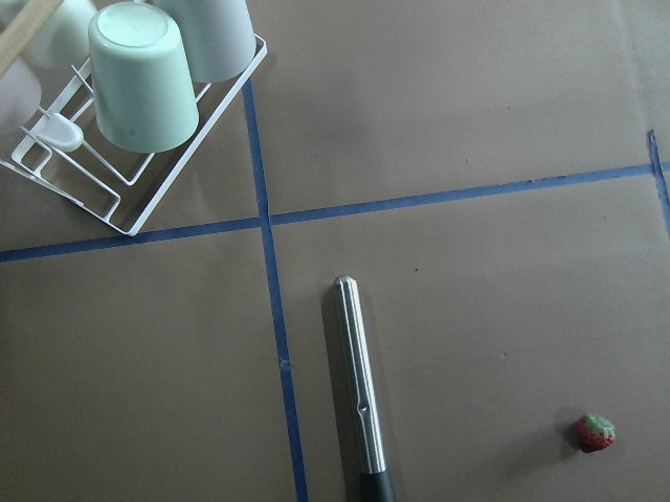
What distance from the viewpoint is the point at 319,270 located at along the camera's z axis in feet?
1.50

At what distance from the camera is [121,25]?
313 millimetres

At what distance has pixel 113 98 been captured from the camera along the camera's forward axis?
33.3 cm

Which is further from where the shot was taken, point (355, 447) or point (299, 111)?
point (299, 111)

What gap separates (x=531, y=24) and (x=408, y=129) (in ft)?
0.58

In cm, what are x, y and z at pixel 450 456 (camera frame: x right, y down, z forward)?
(10.5, 18.4, 44.3)

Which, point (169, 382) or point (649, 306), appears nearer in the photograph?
point (169, 382)

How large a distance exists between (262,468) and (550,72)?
47.7 centimetres

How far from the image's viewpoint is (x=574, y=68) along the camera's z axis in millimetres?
502

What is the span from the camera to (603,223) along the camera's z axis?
1.580 feet

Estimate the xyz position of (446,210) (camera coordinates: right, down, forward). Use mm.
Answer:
(108, -42, 473)

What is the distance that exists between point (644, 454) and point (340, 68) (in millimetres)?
470

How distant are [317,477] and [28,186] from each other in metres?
0.38

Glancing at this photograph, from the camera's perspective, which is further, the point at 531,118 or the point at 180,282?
the point at 531,118

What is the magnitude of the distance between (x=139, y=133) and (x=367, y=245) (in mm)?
220

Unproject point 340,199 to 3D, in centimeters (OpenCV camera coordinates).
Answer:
(0.5, -5.3, 46.8)

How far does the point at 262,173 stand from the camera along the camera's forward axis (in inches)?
18.34

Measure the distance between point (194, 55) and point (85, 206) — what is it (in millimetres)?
185

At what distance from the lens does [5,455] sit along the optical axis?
418mm

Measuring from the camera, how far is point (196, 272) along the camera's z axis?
1.475 ft

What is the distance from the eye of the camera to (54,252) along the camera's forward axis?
443 millimetres
